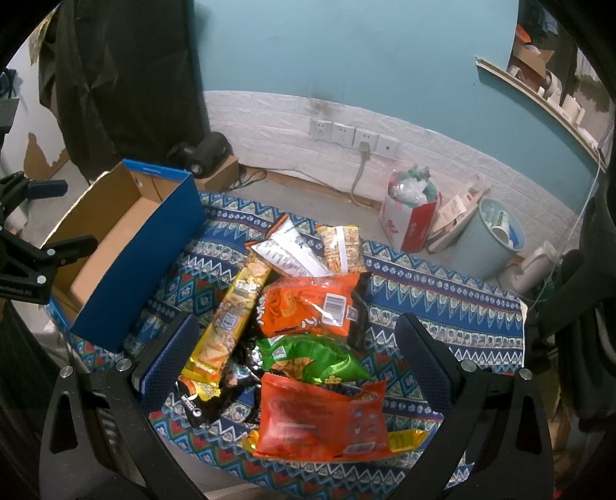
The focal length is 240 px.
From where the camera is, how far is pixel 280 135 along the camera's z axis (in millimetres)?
890

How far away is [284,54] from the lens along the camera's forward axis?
61.1cm

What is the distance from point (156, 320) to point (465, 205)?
3.040ft

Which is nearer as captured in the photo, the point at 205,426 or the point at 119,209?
the point at 205,426

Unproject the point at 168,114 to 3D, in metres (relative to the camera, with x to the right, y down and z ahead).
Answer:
(-0.504, -0.519, 0.709)

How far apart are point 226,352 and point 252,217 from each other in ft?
0.78

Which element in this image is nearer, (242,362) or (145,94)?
(242,362)

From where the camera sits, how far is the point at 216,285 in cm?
33.6

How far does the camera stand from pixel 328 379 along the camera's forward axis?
238mm

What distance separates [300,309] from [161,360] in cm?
20.0

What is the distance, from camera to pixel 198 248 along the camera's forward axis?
38.5 cm

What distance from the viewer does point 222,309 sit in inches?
10.83

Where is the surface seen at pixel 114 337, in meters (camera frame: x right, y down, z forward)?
(-0.276, 0.133, 0.257)

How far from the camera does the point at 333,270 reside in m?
0.34

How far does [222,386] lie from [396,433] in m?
0.23

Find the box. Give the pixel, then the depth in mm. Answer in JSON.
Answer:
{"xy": [126, 246], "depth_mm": 253}

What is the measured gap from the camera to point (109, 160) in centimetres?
60.8

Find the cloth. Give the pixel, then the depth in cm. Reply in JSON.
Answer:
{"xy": [443, 307], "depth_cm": 33.0}

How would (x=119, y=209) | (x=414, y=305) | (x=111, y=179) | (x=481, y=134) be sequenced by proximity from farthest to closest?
(x=481, y=134), (x=119, y=209), (x=111, y=179), (x=414, y=305)
